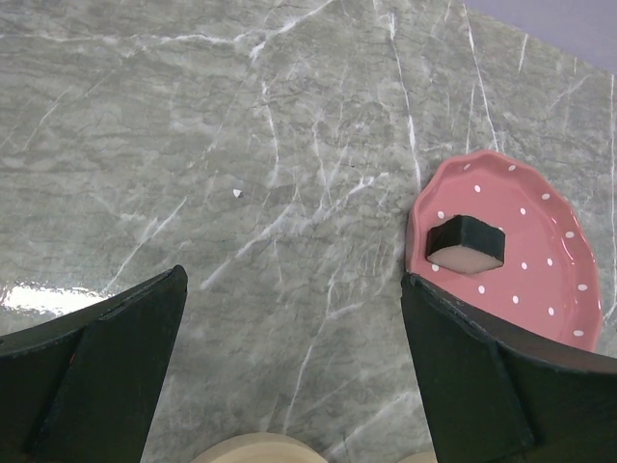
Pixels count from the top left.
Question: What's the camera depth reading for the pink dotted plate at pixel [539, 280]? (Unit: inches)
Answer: 12.5 inches

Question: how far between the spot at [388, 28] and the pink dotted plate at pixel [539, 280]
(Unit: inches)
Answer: 10.3 inches

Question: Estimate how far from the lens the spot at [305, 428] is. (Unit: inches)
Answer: 8.9 inches

